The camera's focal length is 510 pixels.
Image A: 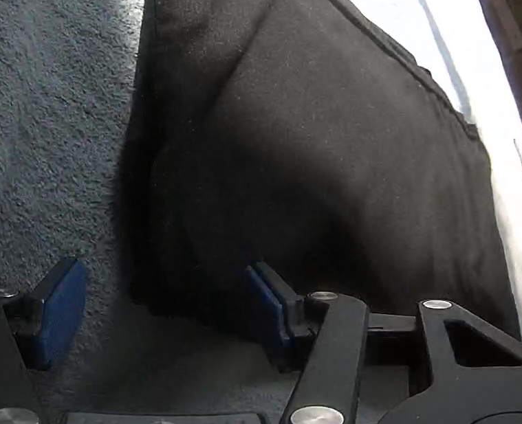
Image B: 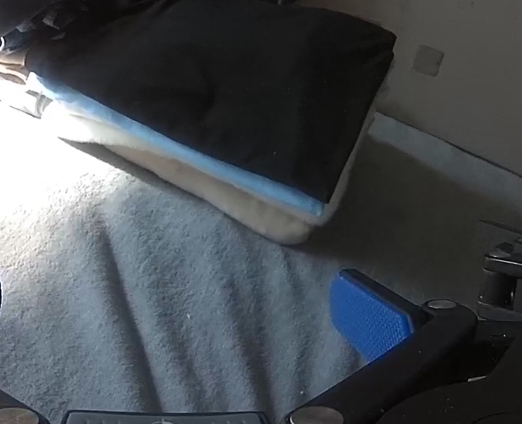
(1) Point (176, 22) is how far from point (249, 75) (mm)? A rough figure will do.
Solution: Around 123 mm, point to point.
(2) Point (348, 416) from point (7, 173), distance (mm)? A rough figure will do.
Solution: ~469 mm
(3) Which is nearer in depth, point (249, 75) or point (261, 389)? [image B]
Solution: Going with point (261, 389).
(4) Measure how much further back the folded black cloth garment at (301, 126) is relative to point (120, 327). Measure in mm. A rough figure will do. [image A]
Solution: About 108 mm.
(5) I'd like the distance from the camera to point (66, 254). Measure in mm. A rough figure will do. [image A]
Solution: Its depth is about 152 mm.
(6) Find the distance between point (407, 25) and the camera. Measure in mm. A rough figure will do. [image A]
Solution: Looks like 521 mm.
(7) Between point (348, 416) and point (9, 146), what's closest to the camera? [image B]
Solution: Point (348, 416) is closer.
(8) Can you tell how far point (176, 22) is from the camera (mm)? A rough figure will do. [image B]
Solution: Roughly 514 mm from the viewpoint.
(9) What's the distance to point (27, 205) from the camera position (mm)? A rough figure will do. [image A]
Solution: The camera is 145 mm from point (27, 205).
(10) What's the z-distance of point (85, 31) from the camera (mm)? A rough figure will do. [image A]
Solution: I'd estimate 182 mm.
